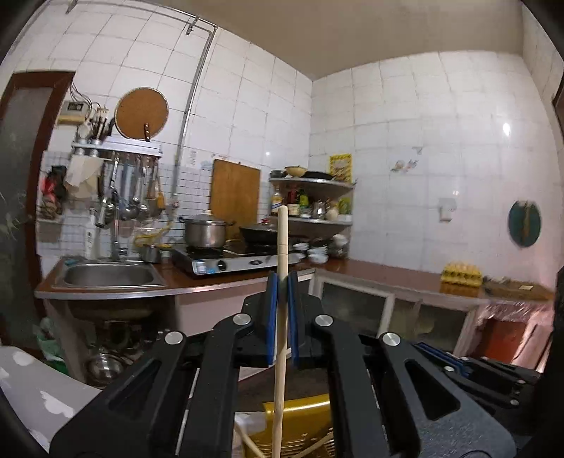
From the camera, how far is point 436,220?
1.341 m

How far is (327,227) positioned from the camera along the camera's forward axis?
1968 mm

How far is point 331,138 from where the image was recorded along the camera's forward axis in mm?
2034

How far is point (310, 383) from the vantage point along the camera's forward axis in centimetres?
115.1

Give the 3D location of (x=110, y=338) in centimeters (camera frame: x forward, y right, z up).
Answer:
(83.5, -99.1, -65.8)

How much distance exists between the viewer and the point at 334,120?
2004 mm

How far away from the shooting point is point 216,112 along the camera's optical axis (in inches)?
56.31

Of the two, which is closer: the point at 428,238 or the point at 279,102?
the point at 428,238

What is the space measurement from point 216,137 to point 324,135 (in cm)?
115.2

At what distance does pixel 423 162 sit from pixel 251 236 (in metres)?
1.428

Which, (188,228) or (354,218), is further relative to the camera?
(354,218)

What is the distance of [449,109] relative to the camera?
1192 millimetres

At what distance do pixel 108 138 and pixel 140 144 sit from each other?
8.87 inches

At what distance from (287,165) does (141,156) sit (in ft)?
4.283

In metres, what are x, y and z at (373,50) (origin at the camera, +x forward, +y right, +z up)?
(1.453, 0.885, 1.682)

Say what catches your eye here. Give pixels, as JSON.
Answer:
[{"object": "yellow slotted basket", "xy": [300, 419]}]

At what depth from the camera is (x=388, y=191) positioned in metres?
1.627

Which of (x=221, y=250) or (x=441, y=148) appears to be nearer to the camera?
(x=221, y=250)
